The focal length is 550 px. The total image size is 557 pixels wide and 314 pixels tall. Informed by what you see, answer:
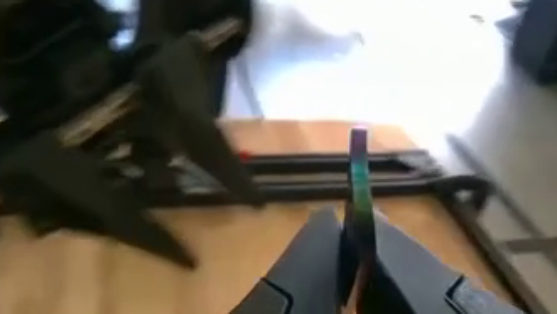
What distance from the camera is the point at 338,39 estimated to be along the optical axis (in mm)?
3428

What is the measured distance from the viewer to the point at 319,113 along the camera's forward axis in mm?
2620

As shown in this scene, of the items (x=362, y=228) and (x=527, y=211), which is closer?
(x=362, y=228)

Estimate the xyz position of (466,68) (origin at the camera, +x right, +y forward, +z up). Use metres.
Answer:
(1.172, 3.345, 0.551)

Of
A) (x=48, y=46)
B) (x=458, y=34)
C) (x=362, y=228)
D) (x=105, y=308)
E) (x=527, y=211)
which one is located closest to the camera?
(x=362, y=228)

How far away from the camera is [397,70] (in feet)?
10.378

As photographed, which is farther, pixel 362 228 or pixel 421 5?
pixel 421 5

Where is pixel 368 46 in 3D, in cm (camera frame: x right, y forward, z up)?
(56.7, 339.1, 69.0)

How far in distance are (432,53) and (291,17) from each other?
37.50 inches

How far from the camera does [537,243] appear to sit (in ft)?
6.689

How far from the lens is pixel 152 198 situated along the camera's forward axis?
0.617 metres

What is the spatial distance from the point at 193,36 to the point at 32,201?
0.307 feet

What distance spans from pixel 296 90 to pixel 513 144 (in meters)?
1.109

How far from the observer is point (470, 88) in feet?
10.209

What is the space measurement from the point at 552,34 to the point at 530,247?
1.692 m

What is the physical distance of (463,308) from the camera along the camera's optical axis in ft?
0.220

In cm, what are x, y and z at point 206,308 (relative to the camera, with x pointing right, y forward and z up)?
(-6.6, 52.0, -14.1)

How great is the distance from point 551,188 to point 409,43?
1.512 m

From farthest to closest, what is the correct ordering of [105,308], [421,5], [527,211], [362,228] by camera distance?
[421,5] > [527,211] > [105,308] > [362,228]

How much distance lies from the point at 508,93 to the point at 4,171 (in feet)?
10.773

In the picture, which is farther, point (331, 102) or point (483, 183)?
point (331, 102)

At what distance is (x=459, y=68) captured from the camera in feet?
10.913

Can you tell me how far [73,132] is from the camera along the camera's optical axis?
23.3 centimetres
